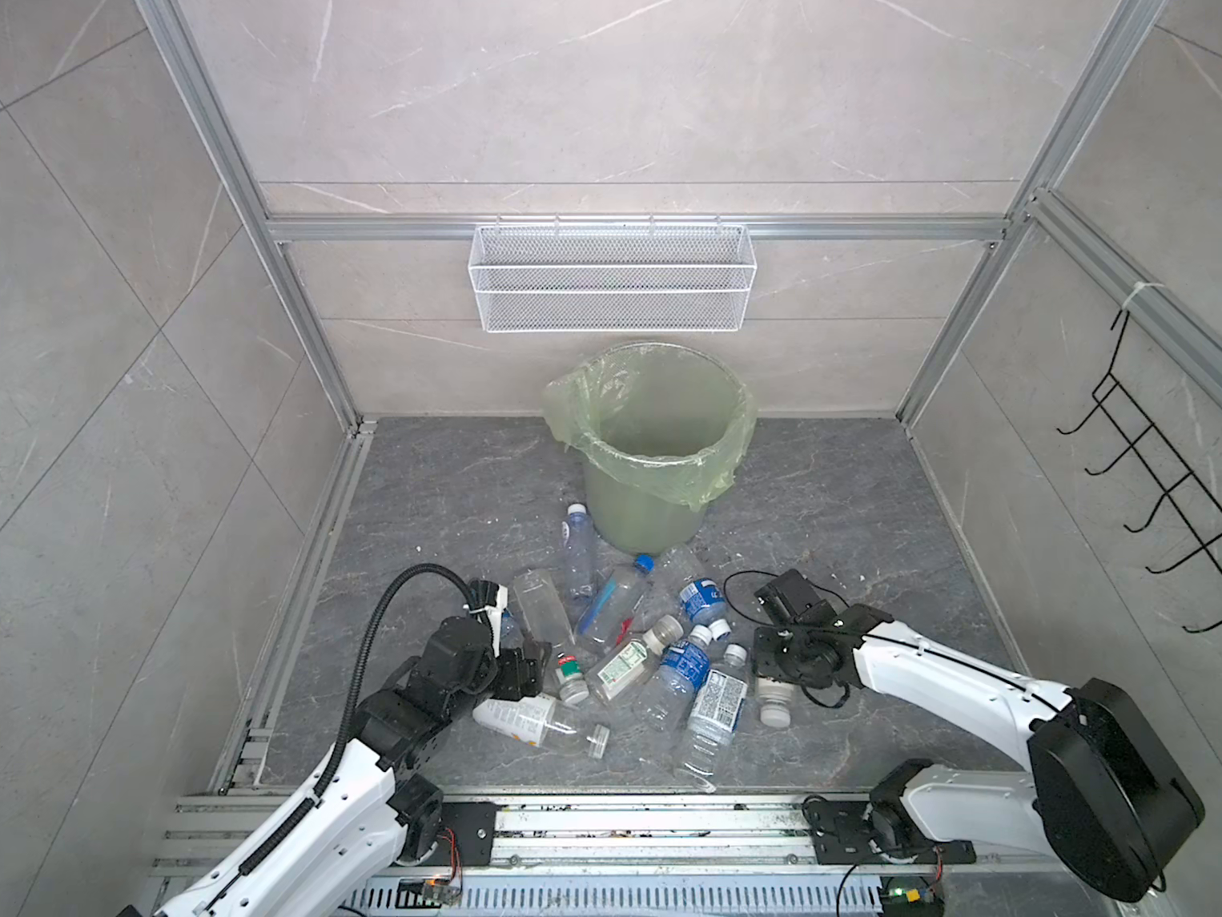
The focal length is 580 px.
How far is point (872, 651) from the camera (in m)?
0.59
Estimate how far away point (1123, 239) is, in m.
0.77
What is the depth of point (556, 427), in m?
0.92
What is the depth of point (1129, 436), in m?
0.76
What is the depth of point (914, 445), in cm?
125.4
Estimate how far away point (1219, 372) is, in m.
0.62
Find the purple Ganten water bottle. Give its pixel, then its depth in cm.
(579, 538), 102.8 cm
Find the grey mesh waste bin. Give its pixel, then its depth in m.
(639, 519), 0.971 m
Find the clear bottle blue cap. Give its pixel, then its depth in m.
(618, 593), 0.957 m
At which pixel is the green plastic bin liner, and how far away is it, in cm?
(657, 412), 101.5 cm
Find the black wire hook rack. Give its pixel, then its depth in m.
(1137, 434), 0.739 m
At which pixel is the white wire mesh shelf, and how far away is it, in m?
(607, 286), 0.953 m
